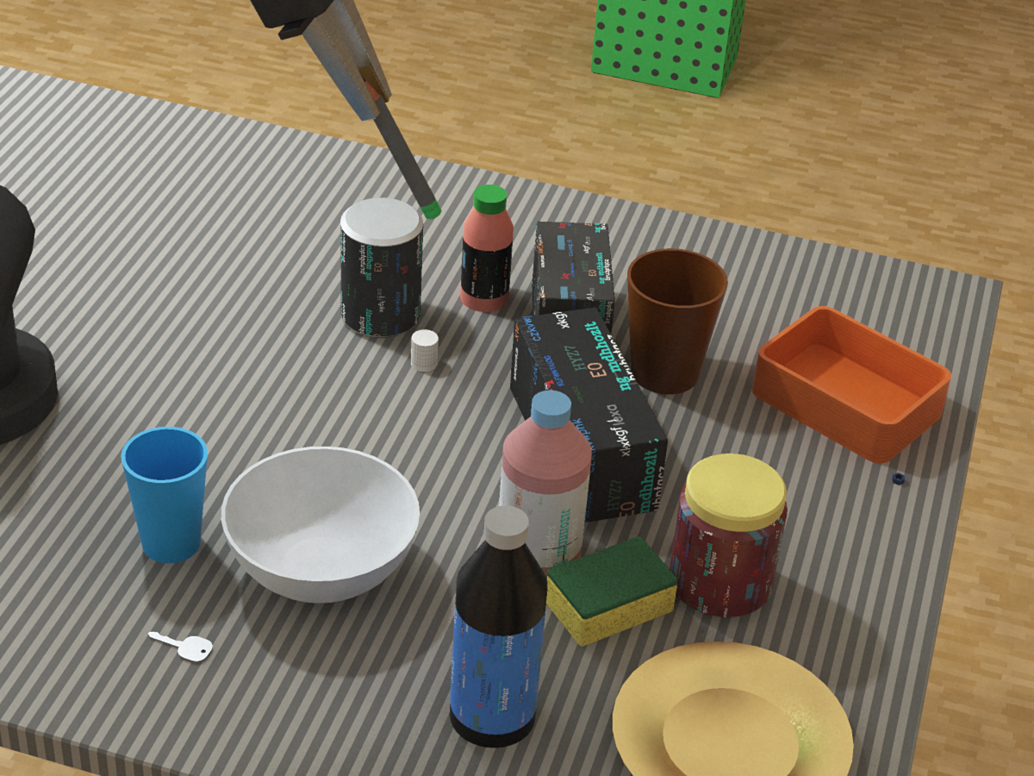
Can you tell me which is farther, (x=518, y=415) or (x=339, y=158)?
(x=339, y=158)

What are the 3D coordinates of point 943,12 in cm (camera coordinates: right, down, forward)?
(84.8, -74.7, 387.7)

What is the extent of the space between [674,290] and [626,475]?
0.781 feet

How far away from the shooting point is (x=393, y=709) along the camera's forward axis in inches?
56.79

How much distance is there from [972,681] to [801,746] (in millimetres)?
1113

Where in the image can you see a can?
(381, 267)

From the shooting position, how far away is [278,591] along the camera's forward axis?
1480 millimetres

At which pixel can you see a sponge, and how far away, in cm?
(611, 591), 150.0 cm

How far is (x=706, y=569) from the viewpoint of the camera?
4.927 ft

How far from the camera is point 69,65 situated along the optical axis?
3528 mm

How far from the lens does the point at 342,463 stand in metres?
1.58

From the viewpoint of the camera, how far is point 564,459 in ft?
4.88

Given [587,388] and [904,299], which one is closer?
[587,388]

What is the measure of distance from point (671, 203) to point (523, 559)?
79.50 inches

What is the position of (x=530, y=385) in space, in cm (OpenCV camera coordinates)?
(1.1, -0.2, 167.4)

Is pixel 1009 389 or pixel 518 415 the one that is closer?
pixel 518 415

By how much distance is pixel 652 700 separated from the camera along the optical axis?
1.45 m

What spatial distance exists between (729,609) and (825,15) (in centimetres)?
252.9

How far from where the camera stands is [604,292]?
173.3 centimetres
